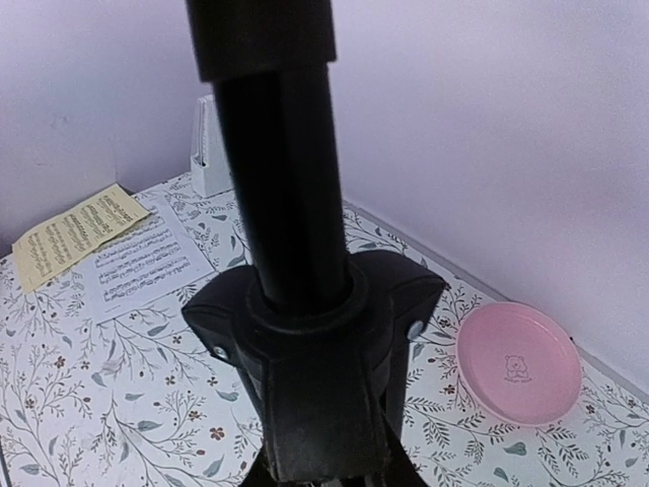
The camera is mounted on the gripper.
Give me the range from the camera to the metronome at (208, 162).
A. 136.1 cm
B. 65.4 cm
B.
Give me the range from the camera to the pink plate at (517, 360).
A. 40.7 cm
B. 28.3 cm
A.
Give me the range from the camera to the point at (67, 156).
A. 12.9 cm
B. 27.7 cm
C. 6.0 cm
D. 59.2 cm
D.
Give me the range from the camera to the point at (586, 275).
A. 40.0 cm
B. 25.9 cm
A.
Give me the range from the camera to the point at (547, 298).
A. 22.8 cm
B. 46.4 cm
B.
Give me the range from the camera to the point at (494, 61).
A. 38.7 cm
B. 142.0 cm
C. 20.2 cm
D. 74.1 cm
A.
